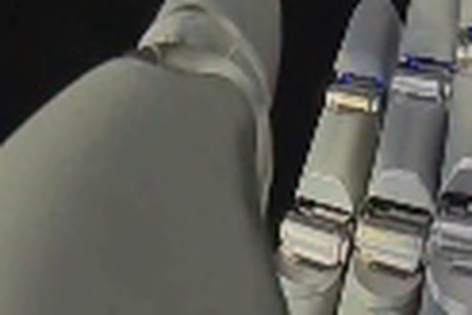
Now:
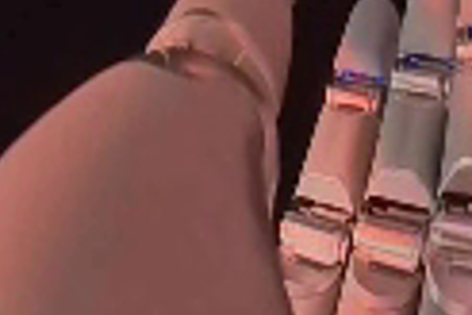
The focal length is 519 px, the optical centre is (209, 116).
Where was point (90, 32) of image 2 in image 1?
[71, 60]
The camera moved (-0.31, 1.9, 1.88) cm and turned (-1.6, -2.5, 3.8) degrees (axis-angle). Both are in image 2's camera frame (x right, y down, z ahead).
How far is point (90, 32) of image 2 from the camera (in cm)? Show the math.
Same point in image 1: (71, 60)
Lens distortion: too large to triangulate
Estimated depth: about 60.9 cm
